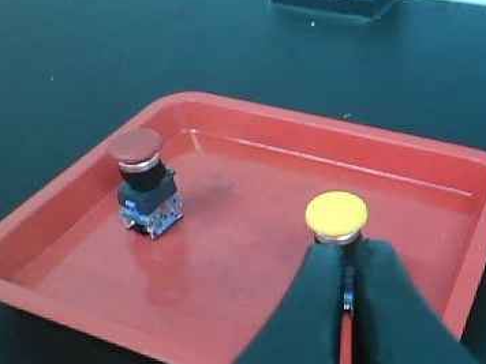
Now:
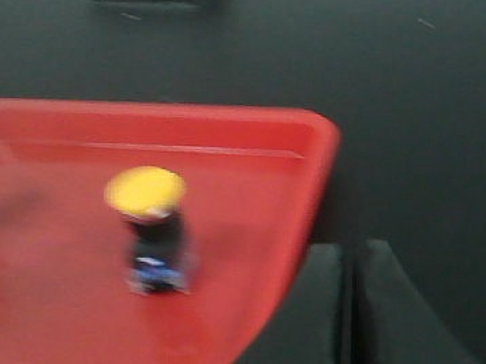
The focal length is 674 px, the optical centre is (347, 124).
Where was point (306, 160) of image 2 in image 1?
[478, 200]
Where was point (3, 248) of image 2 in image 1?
[193, 237]
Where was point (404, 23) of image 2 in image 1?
out of view
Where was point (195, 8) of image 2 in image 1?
[372, 24]
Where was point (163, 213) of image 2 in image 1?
[353, 239]
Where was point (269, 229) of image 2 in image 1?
[438, 266]
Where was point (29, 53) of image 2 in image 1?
[219, 48]
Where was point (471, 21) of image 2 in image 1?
out of view
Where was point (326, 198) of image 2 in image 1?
out of view
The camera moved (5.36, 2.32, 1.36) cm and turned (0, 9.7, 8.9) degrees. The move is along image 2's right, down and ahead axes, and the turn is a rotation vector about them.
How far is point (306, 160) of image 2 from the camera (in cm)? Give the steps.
Same point in image 1: (478, 200)
Lens distortion: small
With the camera's turn undone = (478, 200) rotated by (0, -9.7, -8.9) degrees = (373, 187)
Shift in x = 373 - 306 = 67 px
Pixels from centre = 373 - 347 = 26 px
Depth = (focal length * move right - pixels from centre * move ahead) / shift = (674 * 5.36 - 26 * 1.36) / 67 = (3612.64 - 35.36) / 67 = 3577.28 / 67 = 53.4 cm
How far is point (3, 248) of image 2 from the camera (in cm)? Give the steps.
Same point in image 1: (193, 237)
Lens distortion: small
With the camera's turn undone = (193, 237) rotated by (0, -9.7, -8.9) degrees = (88, 276)
Shift in x = 88 - 3 = 85 px
Pixels from centre = 88 - 347 = -259 px
Depth = (focal length * move right - pixels from centre * move ahead) / shift = (674 * 5.36 - (-259) * 1.36) / 85 = (3612.64 - (-352.24)) / 85 = 3964.88 / 85 = 46.6 cm
